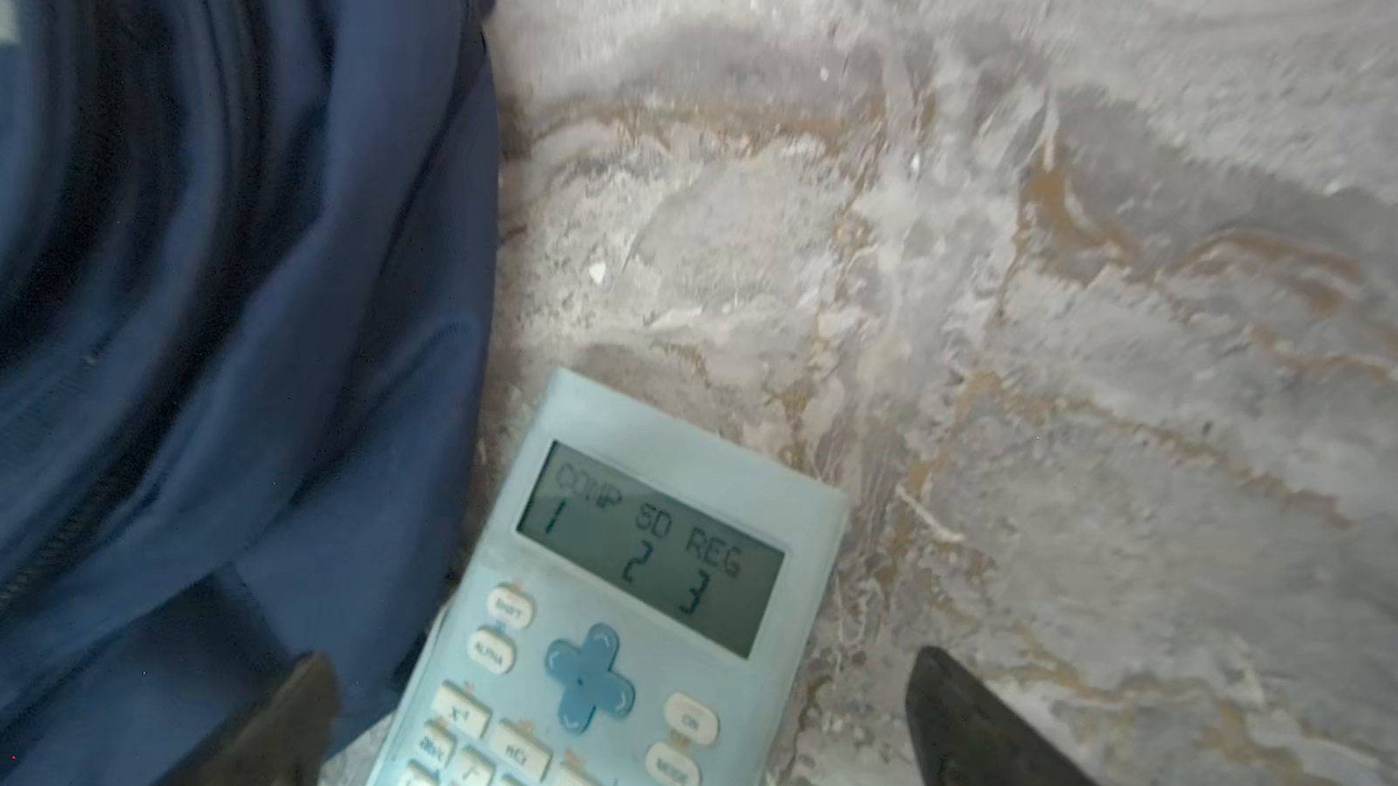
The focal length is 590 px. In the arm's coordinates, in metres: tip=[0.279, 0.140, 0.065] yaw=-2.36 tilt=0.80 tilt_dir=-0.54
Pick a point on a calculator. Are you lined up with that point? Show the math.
Calculator: at (608, 652)
Spot straight below the gripper: (657, 638)
Offset right in the image ≈ -0.011 m
Offset up in the image ≈ -0.002 m
Image right, in the arm's axes = (cos(yaw), sin(yaw)) = (cos(-2.36), sin(-2.36)) = (-0.710, -0.704)
Image up, in the arm's axes = (-sin(yaw), cos(yaw)) = (0.704, -0.710)
Move = offset right × image right + offset up × image up = -0.011 × (-0.710, -0.704) + (-0.002) × (0.704, -0.710) = (0.006, 0.009) m
Target = tip + move = (0.279, 0.140) + (0.006, 0.009) = (0.285, 0.149) m
Length of the move = √(0.006² + 0.009²) = 0.011 m
Lined up (within 0.02 m)? 0.011 < 0.02, so yes
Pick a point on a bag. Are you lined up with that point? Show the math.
Bag: at (89, 287)
Spot straight below the gripper: (657, 638)
Offset right in the image ≈ -0.077 m
Offset up in the image ≈ 0.058 m
Image right, in the arm's axes = (cos(yaw), sin(yaw)) = (cos(-2.36), sin(-2.36)) = (-0.710, -0.704)
Image up, in the arm's axes = (-sin(yaw), cos(yaw)) = (0.704, -0.710)
Move = offset right × image right + offset up × image up = -0.077 × (-0.710, -0.704) + 0.058 × (0.704, -0.710) = (0.096, 0.013) m
Target = tip + move = (0.279, 0.140) + (0.096, 0.013) = (0.375, 0.153) m
Length of the move = √(0.096² + 0.013²) = 0.097 m
Lined up (within 0.02 m)? 0.097 ≥ 0.02, so no
